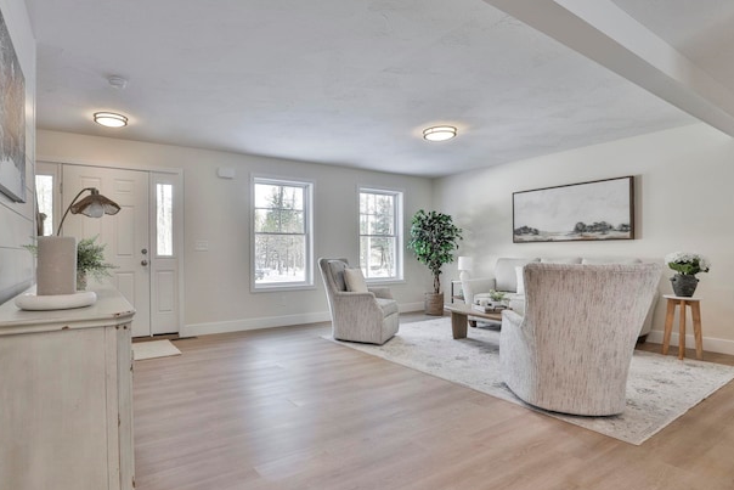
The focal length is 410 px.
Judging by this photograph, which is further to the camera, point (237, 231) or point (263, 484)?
point (237, 231)

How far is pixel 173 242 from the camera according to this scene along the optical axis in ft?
17.2

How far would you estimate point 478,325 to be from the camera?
5784 millimetres

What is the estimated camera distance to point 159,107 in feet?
12.8

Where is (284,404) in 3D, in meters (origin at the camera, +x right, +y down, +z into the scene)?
(-0.57, 1.11, 2.86)

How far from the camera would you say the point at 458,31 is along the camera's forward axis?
8.41ft

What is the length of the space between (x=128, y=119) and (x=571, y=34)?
4.07 metres

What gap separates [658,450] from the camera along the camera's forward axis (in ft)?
7.02

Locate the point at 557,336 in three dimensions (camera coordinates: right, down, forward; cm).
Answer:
(117, 56, 250)

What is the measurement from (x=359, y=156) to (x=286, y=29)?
3299 millimetres

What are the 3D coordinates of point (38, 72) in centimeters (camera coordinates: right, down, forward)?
(-245, -129, 312)

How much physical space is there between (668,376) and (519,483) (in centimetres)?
240

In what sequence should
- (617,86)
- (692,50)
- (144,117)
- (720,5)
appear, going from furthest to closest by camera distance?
(144,117) > (617,86) > (692,50) > (720,5)

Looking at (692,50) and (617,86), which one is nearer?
(692,50)

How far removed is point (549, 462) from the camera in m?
2.03

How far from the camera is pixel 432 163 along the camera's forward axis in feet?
20.9

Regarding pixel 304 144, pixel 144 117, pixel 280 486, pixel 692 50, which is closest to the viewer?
pixel 280 486

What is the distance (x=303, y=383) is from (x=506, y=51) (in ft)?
9.48

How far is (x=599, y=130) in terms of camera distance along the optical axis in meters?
4.66

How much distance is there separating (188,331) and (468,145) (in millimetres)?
4282

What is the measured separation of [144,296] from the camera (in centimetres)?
507

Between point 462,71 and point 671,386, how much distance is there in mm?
2922

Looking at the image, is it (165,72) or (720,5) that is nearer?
(720,5)
